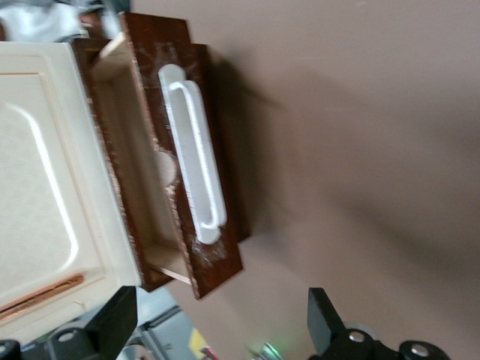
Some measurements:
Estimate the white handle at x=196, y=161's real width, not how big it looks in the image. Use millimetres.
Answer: The white handle at x=196, y=161: about 38 millimetres.
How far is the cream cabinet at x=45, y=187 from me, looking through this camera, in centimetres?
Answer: Its depth is about 34.2 centimetres.
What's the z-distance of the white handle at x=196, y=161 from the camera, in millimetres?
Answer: It's 325 millimetres away.
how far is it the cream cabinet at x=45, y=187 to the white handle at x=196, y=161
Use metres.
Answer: Looks like 0.186 metres.
